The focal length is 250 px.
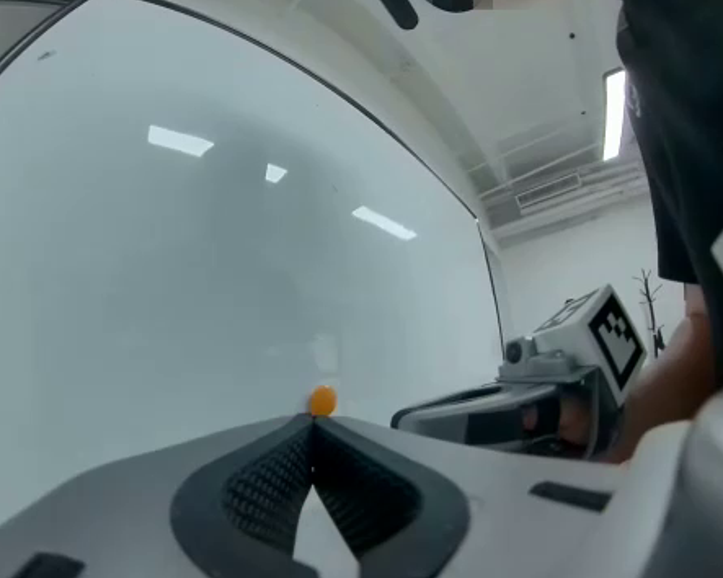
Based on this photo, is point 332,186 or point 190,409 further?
point 332,186

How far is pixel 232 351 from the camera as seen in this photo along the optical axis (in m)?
0.17

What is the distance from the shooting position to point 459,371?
0.50m

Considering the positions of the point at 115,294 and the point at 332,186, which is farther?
the point at 332,186

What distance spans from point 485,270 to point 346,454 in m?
0.91

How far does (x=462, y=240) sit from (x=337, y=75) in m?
1.29

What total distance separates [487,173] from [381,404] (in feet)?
12.54

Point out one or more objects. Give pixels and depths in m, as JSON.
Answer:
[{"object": "magnet", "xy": [323, 400], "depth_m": 0.225}]

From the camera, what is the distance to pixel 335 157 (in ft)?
1.10

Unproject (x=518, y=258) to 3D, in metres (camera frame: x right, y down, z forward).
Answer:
(2.391, -0.455, 3.559)

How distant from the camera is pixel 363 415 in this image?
26.5 centimetres

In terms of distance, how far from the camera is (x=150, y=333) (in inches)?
5.09

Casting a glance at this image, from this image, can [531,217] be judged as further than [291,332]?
Yes

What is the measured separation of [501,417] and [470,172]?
3.78 meters

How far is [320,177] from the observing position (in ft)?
0.99

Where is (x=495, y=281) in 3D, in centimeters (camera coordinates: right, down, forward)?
(167.2, -9.4, 299.0)

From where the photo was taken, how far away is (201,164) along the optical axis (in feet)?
0.60

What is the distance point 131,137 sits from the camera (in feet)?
0.44
